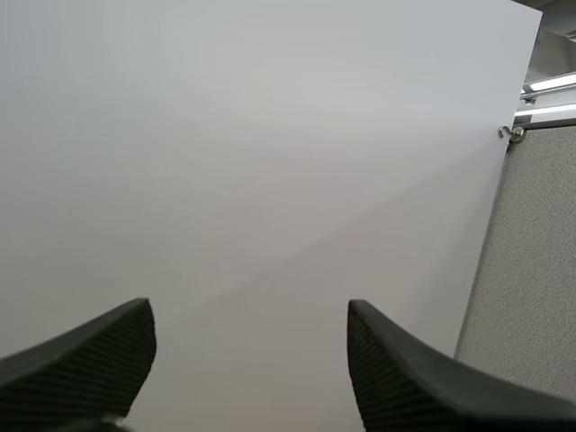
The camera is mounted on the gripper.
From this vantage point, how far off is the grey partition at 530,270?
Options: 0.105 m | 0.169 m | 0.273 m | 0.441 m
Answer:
0.441 m
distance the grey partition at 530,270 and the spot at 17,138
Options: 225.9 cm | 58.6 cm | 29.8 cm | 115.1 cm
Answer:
58.6 cm
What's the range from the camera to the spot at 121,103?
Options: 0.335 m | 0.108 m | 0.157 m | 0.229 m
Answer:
0.335 m
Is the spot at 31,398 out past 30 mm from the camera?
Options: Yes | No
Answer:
Yes
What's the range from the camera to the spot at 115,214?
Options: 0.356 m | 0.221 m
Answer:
0.356 m
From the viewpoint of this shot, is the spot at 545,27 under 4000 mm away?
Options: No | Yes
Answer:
Yes
